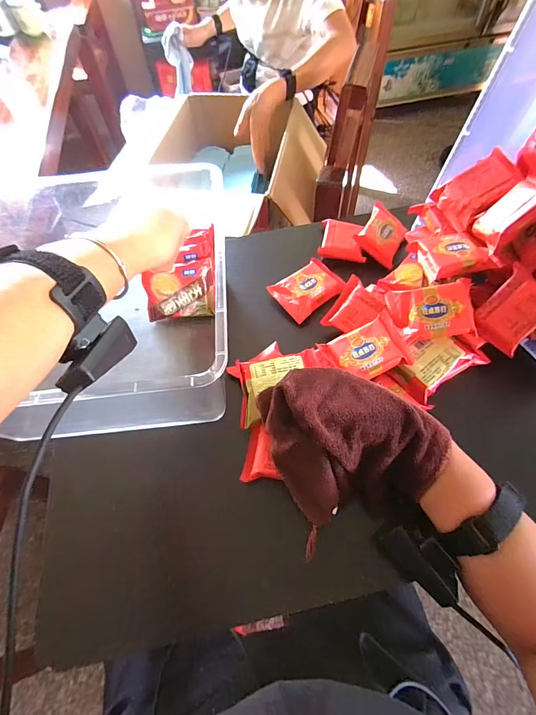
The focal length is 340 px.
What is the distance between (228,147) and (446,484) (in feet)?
3.79

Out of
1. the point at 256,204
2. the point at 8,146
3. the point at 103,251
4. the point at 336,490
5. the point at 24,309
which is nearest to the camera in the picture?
the point at 24,309

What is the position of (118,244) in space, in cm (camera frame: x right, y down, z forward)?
(-12.4, -9.4, 28.3)

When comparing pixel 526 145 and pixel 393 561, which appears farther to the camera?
pixel 526 145

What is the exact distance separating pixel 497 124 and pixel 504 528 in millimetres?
471

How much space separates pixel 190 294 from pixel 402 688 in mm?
506

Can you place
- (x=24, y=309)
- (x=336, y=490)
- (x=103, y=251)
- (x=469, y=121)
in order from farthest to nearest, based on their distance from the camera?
(x=469, y=121) → (x=336, y=490) → (x=103, y=251) → (x=24, y=309)

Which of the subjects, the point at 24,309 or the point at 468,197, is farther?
the point at 468,197

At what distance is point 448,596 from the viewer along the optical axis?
28.0 centimetres

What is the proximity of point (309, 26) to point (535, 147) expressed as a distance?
825 millimetres

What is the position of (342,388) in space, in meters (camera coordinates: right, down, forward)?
(0.064, 0.026, 0.293)

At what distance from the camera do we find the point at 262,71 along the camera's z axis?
3.887 ft

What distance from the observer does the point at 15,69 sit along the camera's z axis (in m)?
1.23

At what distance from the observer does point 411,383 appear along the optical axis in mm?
386

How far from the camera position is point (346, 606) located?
1.380ft

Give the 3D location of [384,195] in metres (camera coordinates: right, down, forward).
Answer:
(0.729, -1.010, 2.129)

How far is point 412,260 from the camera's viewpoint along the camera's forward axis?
0.44m

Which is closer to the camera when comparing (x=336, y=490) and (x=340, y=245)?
(x=336, y=490)

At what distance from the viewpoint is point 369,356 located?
1.246 feet

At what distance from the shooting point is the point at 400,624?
0.44m

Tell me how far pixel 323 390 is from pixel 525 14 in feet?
1.40

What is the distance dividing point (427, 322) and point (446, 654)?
16.25 inches

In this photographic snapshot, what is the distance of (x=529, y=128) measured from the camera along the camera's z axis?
1.441ft
